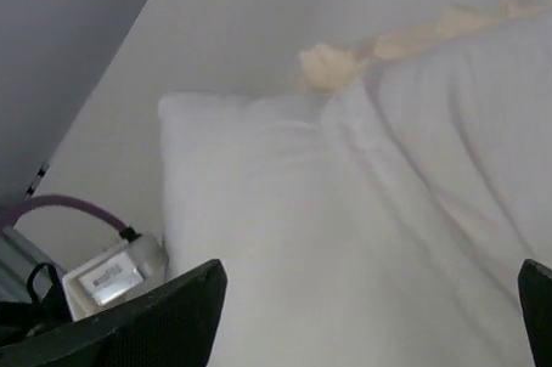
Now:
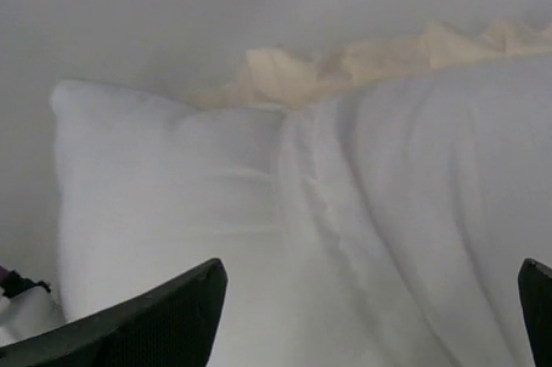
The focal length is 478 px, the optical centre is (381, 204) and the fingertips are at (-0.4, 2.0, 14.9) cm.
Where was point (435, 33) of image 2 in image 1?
[450, 14]
